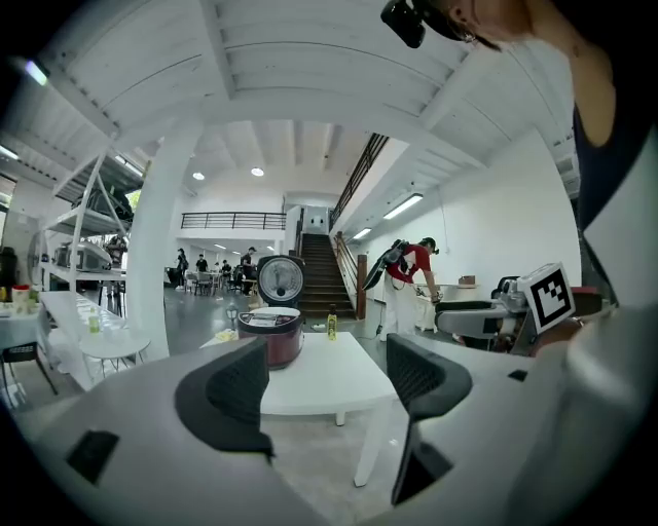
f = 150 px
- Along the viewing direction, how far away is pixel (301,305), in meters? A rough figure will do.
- 3.07 m
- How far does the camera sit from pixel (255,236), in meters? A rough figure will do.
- 6.05 m
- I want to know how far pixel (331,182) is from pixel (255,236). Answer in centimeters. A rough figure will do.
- 414 cm
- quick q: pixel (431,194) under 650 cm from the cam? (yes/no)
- yes
